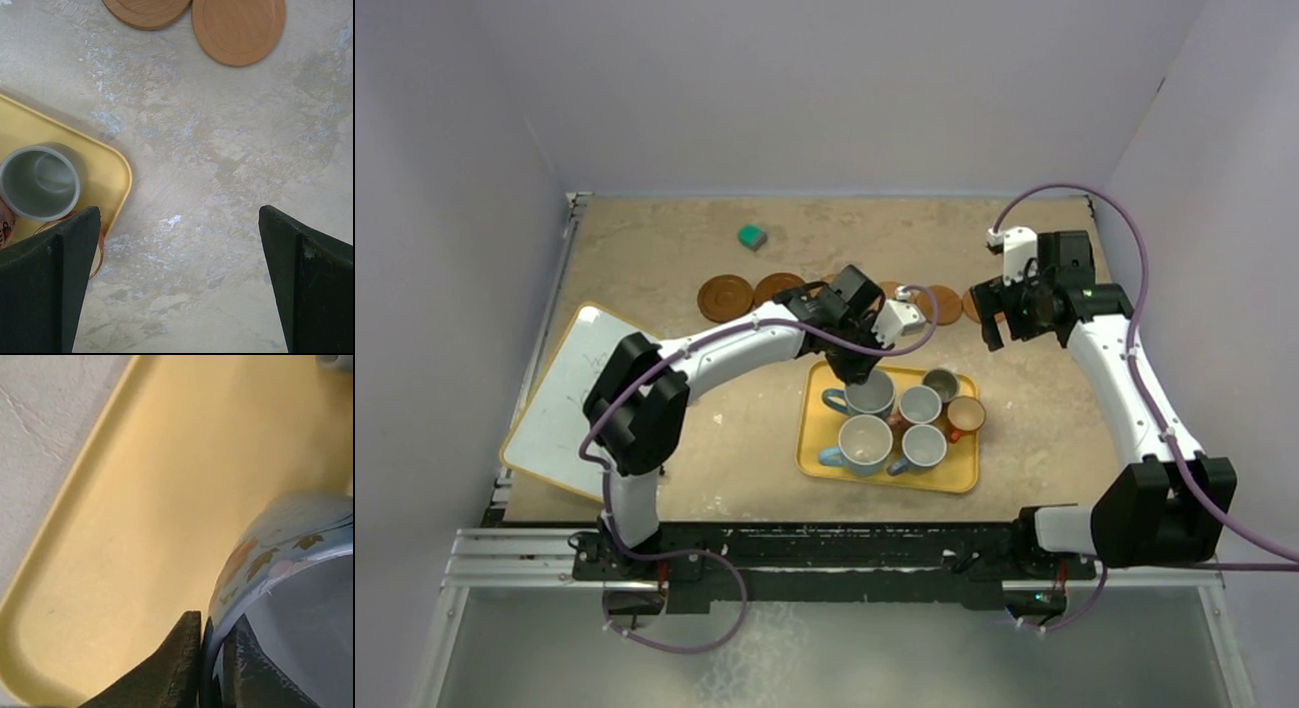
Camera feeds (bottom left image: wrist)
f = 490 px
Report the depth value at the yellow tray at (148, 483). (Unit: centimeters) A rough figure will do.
approximately 21 cm
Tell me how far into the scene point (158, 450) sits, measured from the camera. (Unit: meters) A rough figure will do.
approximately 0.21 m
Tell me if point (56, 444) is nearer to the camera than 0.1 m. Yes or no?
no
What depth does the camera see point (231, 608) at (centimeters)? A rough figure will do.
approximately 11 cm
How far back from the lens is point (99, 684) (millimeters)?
approximately 234 mm
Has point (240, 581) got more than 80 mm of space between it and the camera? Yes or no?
yes
